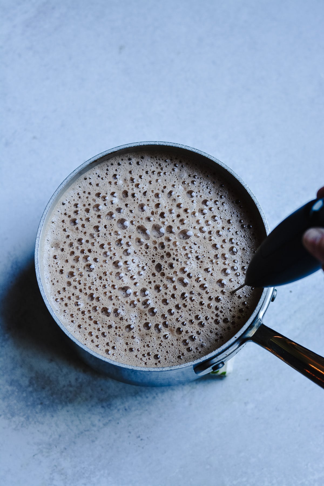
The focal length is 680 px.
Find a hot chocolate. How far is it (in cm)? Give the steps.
Location: (149, 258)
Opposite edges: (64, 192), (241, 326)
Size in the image = √((241 − 64)² + (326 − 192)²) = 222 px
True size ≈ 16.3 cm
Depth = focal length × true size / size in the image = 680 × 16.3 / 222 = 49.9 cm
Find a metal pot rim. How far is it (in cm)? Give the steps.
Location: (112, 153)
Opposite edges: (81, 165), (229, 353)
Size in the image = √((229 − 81)² + (353 − 165)²) = 239 px
True size ≈ 17.0 cm
Depth = focal length × true size / size in the image = 680 × 17.0 / 239 = 48.4 cm
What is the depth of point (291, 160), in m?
0.61
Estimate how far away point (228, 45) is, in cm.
63.5
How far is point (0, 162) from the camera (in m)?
0.59
